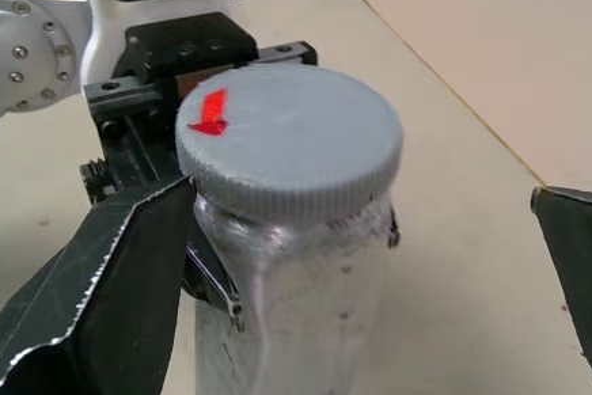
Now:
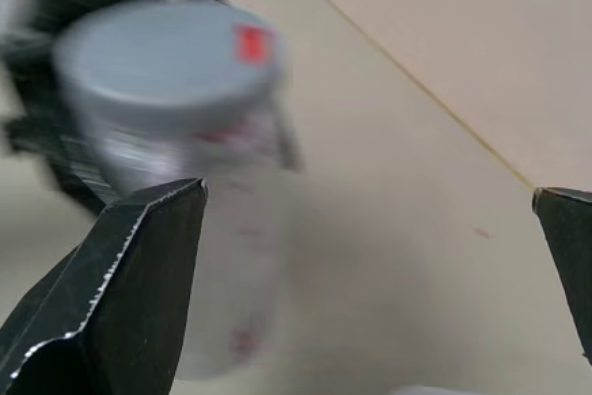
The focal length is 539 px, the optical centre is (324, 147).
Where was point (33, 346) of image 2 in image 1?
on the gripper
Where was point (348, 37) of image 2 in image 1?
[425, 80]
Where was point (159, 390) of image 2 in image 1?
on the gripper
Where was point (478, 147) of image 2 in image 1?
hidden
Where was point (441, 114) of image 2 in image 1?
[523, 168]
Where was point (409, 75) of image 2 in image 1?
[488, 124]
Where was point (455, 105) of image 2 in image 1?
[538, 159]
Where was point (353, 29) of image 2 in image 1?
[430, 72]
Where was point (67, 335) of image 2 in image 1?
on the gripper
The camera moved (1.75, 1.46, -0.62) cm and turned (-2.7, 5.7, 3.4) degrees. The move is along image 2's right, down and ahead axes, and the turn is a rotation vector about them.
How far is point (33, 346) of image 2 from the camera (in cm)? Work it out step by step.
In image 1: it moves with the camera, so can't triangulate
Depth by eye ≈ 5.7 cm
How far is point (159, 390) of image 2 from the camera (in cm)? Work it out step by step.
In image 1: it moves with the camera, so can't triangulate
Depth by eye ≈ 7.5 cm
